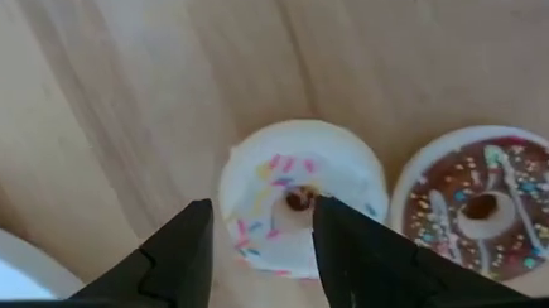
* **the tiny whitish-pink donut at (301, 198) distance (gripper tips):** 1.5 cm
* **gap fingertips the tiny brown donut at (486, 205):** 6.6 cm
